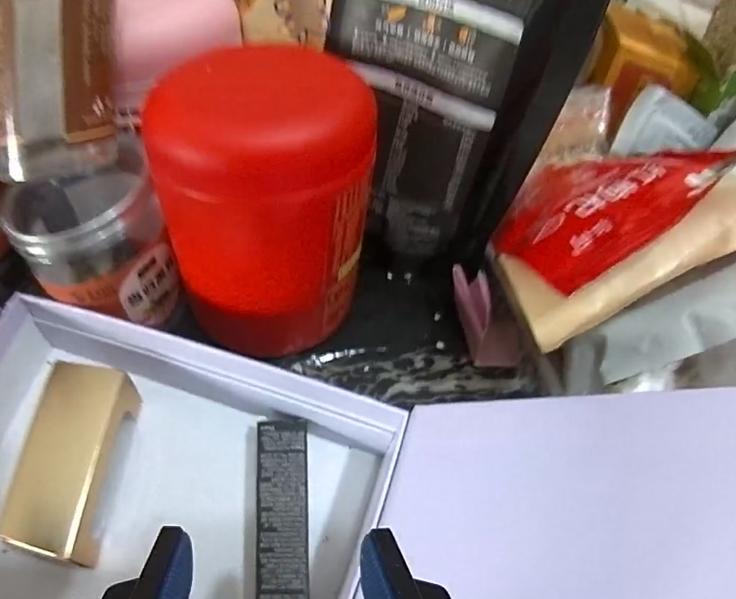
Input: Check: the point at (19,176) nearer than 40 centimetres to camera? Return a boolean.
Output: true
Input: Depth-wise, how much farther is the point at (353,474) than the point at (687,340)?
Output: roughly 4.0 centimetres
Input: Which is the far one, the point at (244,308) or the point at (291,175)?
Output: the point at (244,308)
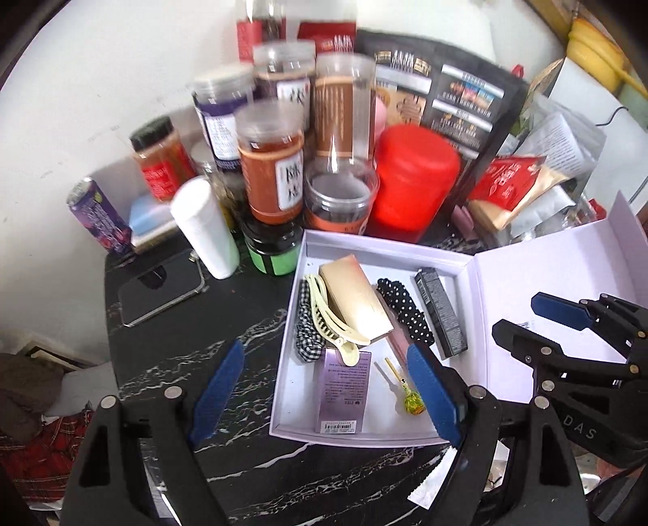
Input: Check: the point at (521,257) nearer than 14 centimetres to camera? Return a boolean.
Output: false
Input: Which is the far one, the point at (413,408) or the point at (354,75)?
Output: the point at (413,408)
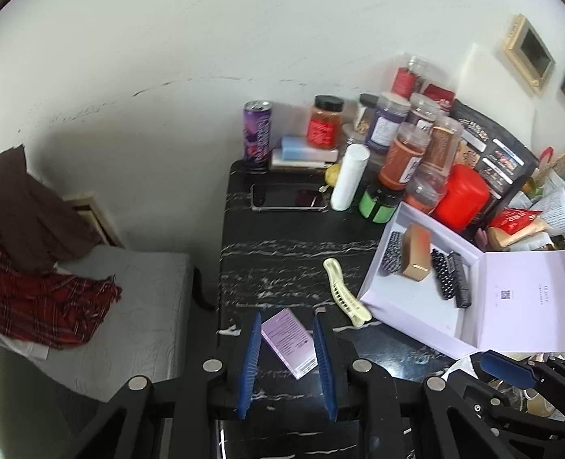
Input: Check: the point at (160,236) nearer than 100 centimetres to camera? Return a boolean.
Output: true
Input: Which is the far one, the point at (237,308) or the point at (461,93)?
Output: the point at (461,93)
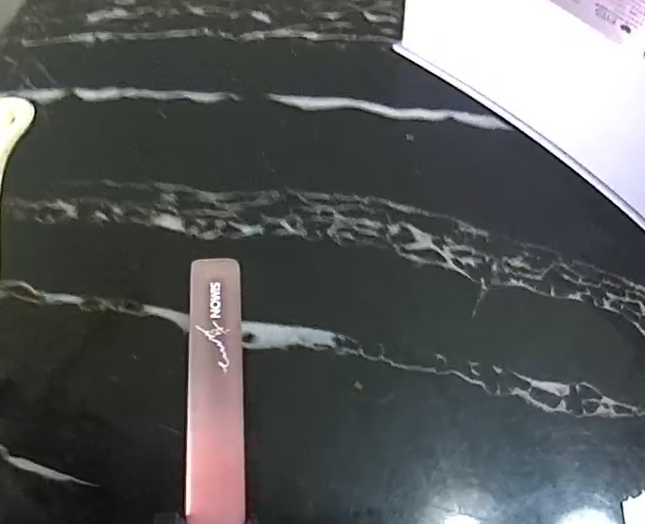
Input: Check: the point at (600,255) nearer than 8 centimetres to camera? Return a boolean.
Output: false
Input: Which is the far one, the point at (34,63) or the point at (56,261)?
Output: the point at (34,63)
